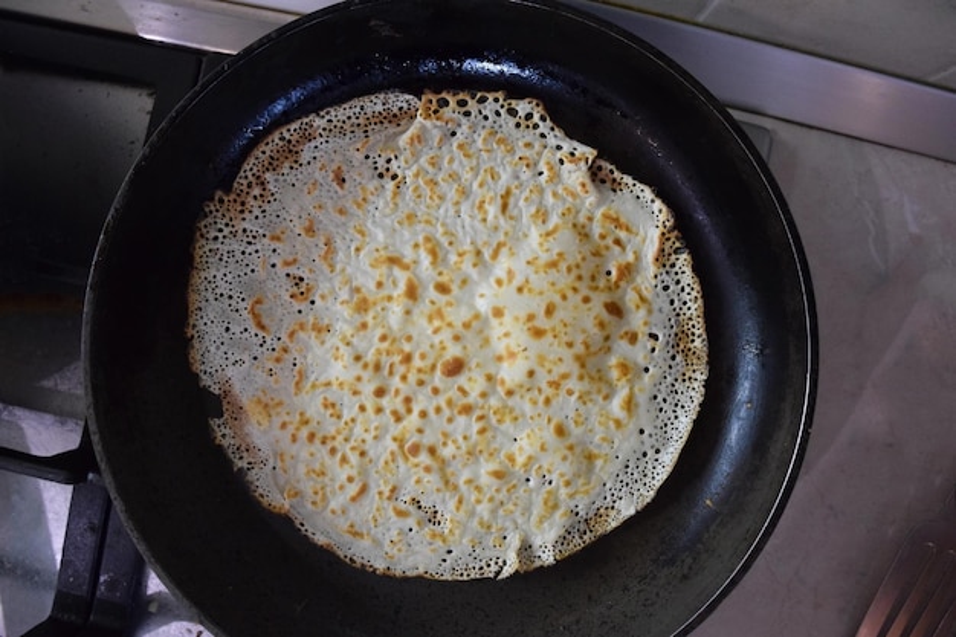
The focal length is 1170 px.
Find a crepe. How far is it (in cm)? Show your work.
Position in the image: (443, 335)
Opposite edges: (200, 220), (681, 445)
Span in the image = √((681 - 200)² + (445 - 220)²) = 531 px
Actual span ≈ 20.5 cm
Depth = focal length · actual span / span in the image = 1170 · 20.5 / 531 = 45.2 cm
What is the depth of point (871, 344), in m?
0.501
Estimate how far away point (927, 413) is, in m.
0.502
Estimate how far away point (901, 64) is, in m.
0.479
